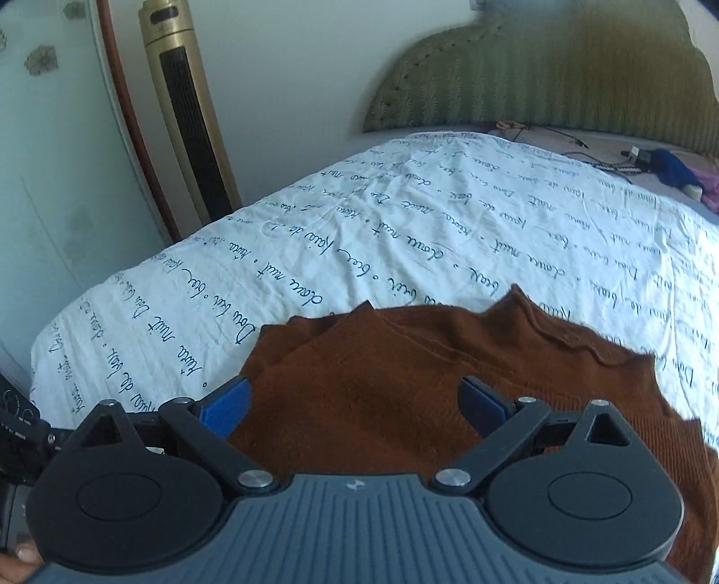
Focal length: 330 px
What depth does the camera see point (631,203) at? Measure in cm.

About 39.2 cm

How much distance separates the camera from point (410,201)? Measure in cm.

About 43.8 cm

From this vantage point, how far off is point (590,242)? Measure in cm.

About 35.7 cm

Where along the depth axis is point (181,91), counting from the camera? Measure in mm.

About 614 mm

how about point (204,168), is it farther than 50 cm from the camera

Yes

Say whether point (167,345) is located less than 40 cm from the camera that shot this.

Yes

